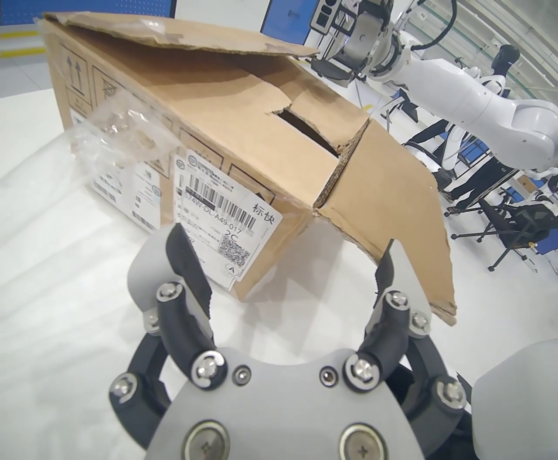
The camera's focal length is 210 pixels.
- pixel (150, 251) z distance from camera: 8.7 centimeters.
- pixel (171, 104) depth (from camera): 12.1 centimeters.
- estimated depth of pixel (82, 242): 19.8 centimeters.
- pixel (421, 338) z-depth: 7.7 centimeters.
- pixel (271, 314) range from camera: 25.3 centimeters.
